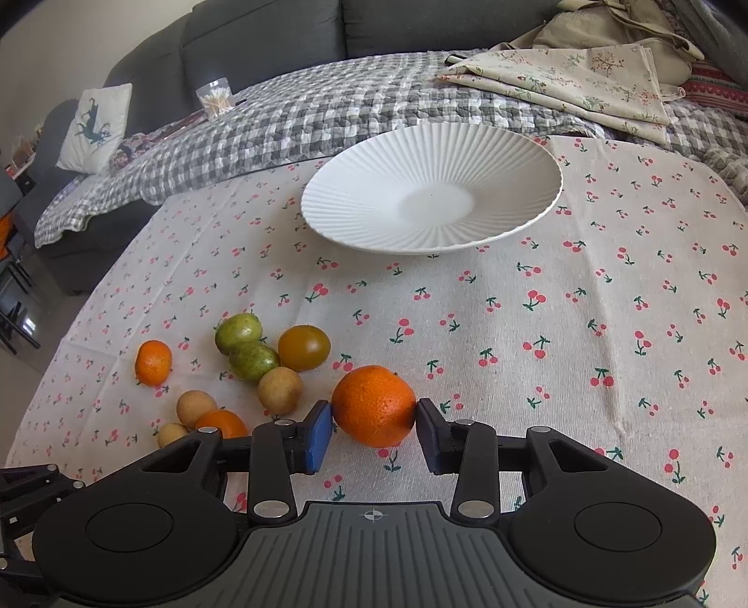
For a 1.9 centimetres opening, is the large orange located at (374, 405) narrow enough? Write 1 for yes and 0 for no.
0
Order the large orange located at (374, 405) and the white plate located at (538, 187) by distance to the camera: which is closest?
The large orange.
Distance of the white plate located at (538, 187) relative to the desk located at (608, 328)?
12.1 centimetres.
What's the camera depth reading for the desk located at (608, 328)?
18.0 centimetres.
